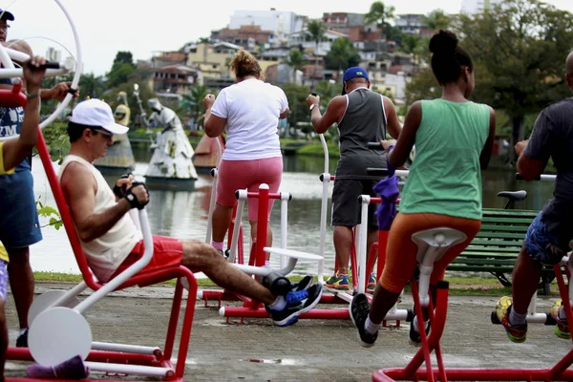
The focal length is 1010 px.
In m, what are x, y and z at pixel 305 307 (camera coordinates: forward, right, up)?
(5.10, 0.09, -0.59)

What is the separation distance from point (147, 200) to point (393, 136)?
3.63 metres

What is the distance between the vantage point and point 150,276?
475cm

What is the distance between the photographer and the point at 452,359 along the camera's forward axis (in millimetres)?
6129

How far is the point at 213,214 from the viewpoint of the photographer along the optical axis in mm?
8062

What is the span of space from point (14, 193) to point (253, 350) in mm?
1701

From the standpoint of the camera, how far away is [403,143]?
487 cm

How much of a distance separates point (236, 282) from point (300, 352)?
4.41 feet

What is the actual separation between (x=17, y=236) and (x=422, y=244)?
2221mm

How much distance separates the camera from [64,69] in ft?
14.6

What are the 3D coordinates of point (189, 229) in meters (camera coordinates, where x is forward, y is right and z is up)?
(19.67, -1.89, -0.75)

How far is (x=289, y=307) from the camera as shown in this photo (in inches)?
199

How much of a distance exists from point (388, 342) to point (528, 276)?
1.64 meters

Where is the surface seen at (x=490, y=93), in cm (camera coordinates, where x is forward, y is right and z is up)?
(7525, 1519, 729)

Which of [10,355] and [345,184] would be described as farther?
[345,184]

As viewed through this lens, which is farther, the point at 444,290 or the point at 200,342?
the point at 200,342

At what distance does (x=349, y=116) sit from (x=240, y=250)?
59.9 inches

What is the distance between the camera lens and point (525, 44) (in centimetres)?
7650

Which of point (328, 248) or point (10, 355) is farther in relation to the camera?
point (328, 248)

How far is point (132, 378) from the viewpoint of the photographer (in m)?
5.18

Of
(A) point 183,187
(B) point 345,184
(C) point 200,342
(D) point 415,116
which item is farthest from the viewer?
(A) point 183,187

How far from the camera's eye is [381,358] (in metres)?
6.09

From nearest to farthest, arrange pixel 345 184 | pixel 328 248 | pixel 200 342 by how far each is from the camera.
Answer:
pixel 200 342, pixel 345 184, pixel 328 248
